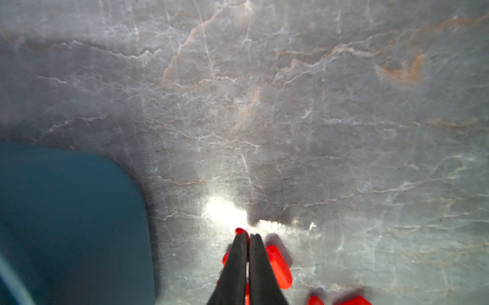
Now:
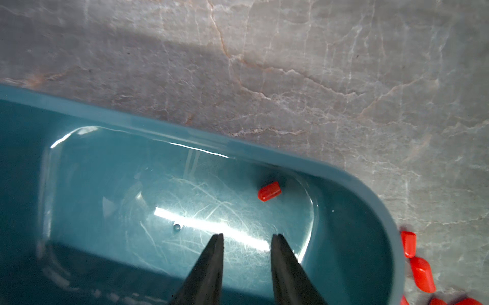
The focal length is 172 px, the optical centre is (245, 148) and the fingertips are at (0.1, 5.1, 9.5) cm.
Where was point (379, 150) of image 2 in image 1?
[198, 120]
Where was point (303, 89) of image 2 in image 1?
[93, 62]
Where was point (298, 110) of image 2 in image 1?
[97, 89]
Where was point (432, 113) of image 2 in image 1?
[253, 54]
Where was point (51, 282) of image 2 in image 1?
out of view
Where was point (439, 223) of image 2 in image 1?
[299, 204]
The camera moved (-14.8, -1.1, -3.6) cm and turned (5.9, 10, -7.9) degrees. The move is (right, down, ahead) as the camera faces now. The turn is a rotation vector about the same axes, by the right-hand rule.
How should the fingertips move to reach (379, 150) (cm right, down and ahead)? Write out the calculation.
In image 1: (198, 120)
Lens distortion: small
Corrected for the turn = (198, 120) rotated by (-5.9, -10, 7.9) degrees = (168, 128)
Disparity in x = 168 - 379 = -211 px
Pixels from centre = 168 - 245 = -77 px
Depth = (focal length * move right - pixels from centre * move ahead) / disparity = (172 * (-14.8) - (-77) * (-3.6)) / (-211) = (-2545.6 - 277.2) / (-211) = -2822.8 / (-211) = 13.4 cm
Right of the camera = (x - centre x) * depth / focal length = (379 - 245) * 13.4 / 172 = 10.4 cm
Down from the camera = (y - centre y) * depth / focal length = (150 - 148) * 13.4 / 172 = 0.2 cm
From the fingertips = (right, down, depth) - fingertips = (10.4, 0.2, 13.4) - (0.1, 5.1, 9.5) = (10.3, -4.9, 3.9) cm
Would closing now pinch that exact spot? no
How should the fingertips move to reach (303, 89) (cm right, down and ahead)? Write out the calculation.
In image 1: (93, 62)
Lens distortion: small
Corrected for the turn = (93, 62) rotated by (-5.9, -10, 7.9) degrees = (56, 45)
Disparity in x = 56 - 303 = -247 px
Pixels from centre = 56 - 245 = -189 px
Depth = (focal length * move right - pixels from centre * move ahead) / disparity = (172 * (-14.8) - (-189) * (-3.6)) / (-247) = (-2545.6 - 680.4) / (-247) = -3226 / (-247) = 13.1 cm
Right of the camera ≈ 4.5 cm
Down from the camera ≈ -4.2 cm
From the fingertips = (right, down, depth) - fingertips = (4.5, -4.2, 13.1) - (0.1, 5.1, 9.5) = (4.4, -9.3, 3.6) cm
Would closing now pinch that exact spot? no
